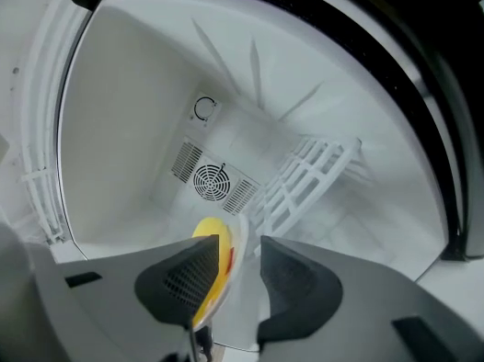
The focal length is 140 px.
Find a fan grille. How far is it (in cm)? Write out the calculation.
Location: (215, 178)
Endpoints: (211, 164), (213, 200)
Size in pixels = √((213 − 211)² + (200 − 164)²) = 36 px
True size ≈ 8.0 cm
Distance from the camera = focal length × true size ÷ size in pixels = 140 × 8.0 ÷ 36 = 31.1 cm
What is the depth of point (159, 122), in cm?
22.6
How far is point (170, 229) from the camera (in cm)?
32.2
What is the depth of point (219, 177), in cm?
28.4
